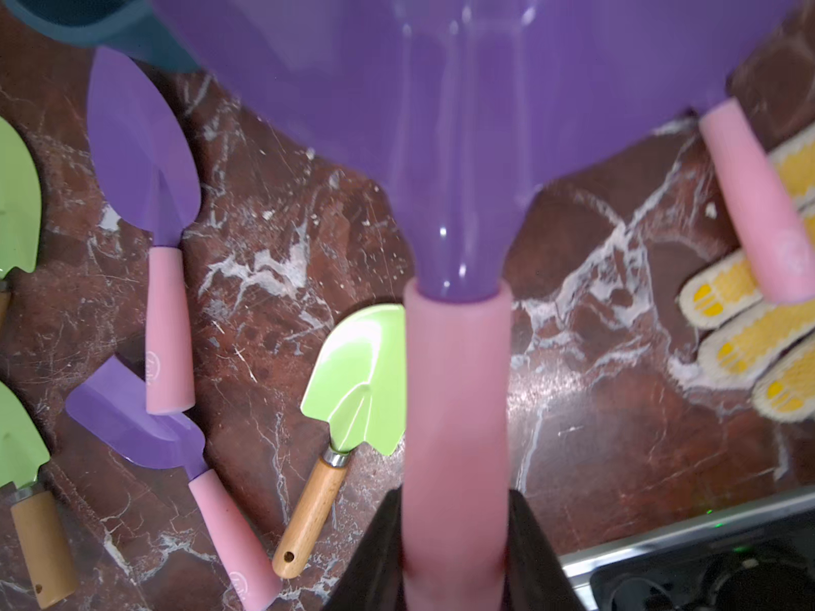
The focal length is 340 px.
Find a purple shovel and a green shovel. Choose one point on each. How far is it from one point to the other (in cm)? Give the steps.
Purple shovel: at (161, 442), depth ≈ 26.0 cm
Green shovel: at (355, 395), depth ≈ 24.3 cm
Difference in the image plane ≈ 15.6 cm
Depth difference = 26.0 - 24.3 = 1.7 cm
Distance = √(difference in the image plane² + depth difference²) = √(15.6² + 1.7²) = 15.7 cm
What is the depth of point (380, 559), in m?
0.07
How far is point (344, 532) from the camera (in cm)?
26.9
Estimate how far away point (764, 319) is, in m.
0.20
